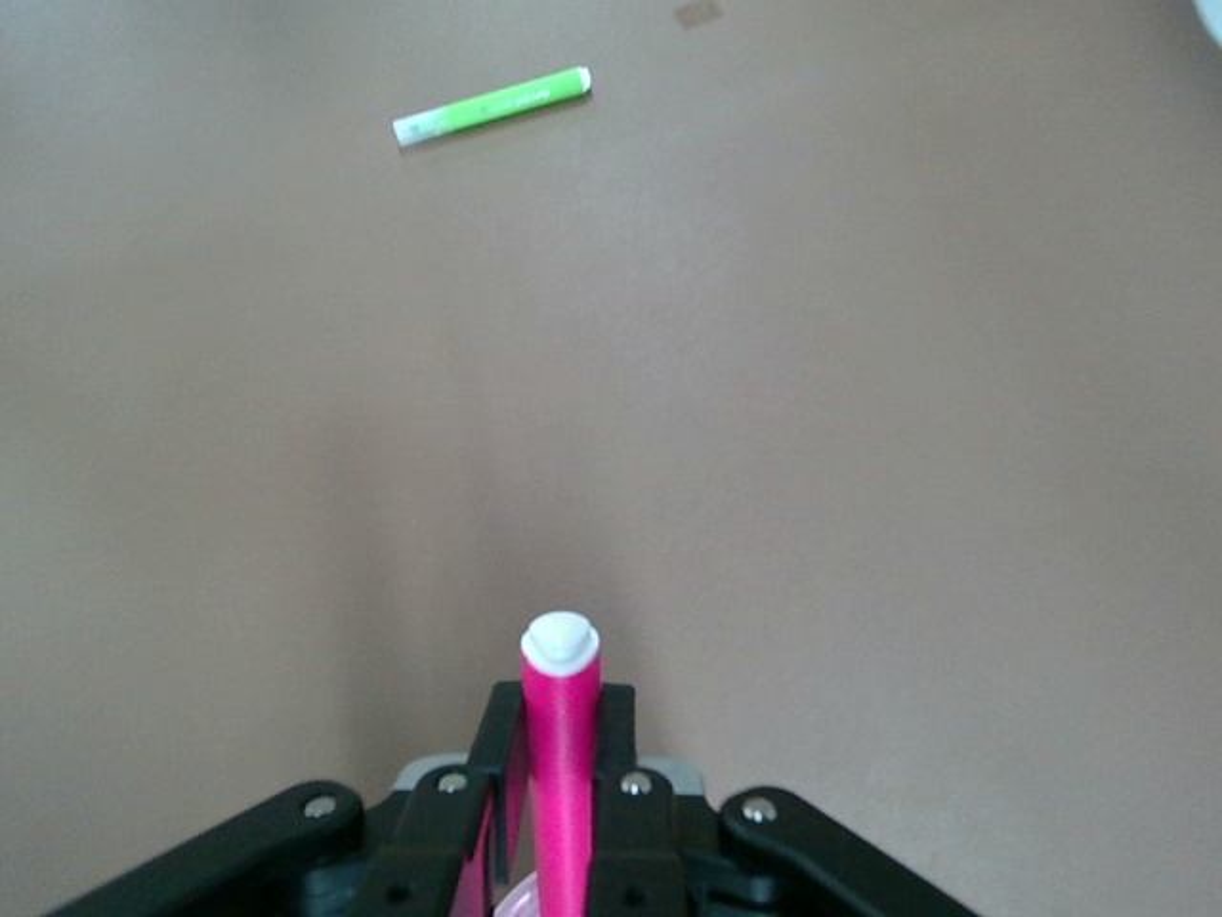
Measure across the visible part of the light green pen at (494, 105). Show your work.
Physical span ≈ 13.2 cm
Endpoints: (395, 135), (589, 78)
Span in pixels = √((589 - 395)² + (135 - 78)²) = 202 px
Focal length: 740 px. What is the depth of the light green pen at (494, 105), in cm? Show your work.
Distance = focal length · physical span / span in pixels = 740 · 13.2 / 202 = 48.4 cm
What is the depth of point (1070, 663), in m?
0.306
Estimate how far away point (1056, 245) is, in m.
0.394
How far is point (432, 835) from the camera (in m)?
0.105
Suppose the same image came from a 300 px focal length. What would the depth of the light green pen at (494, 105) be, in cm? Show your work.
Distance = focal length · physical span / span in pixels = 300 · 13.2 / 202 = 19.6 cm
